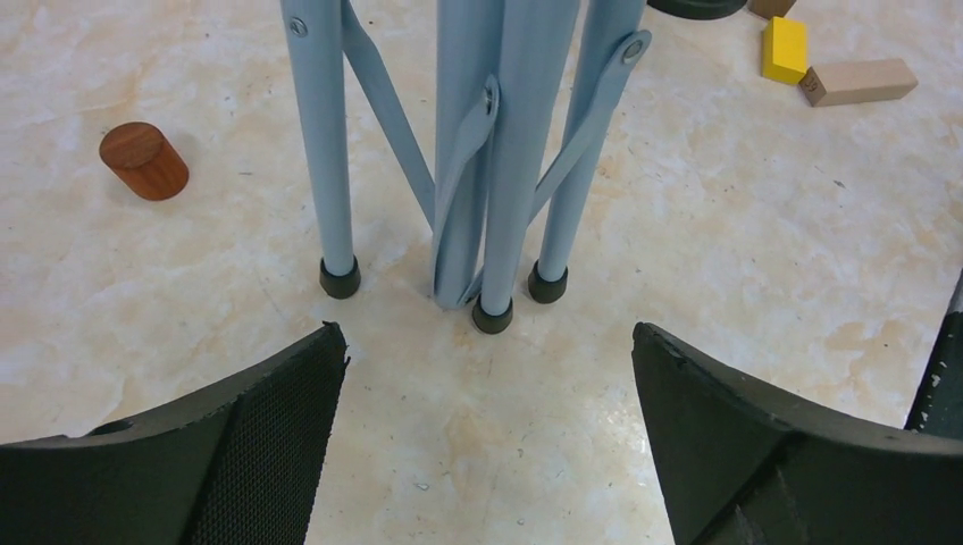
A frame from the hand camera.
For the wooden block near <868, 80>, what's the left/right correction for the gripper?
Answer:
Right by 0.26 m
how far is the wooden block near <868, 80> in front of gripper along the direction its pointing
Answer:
~0.24 m
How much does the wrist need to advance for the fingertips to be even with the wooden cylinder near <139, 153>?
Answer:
~0.12 m
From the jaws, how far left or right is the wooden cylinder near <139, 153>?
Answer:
Left by 0.17 m
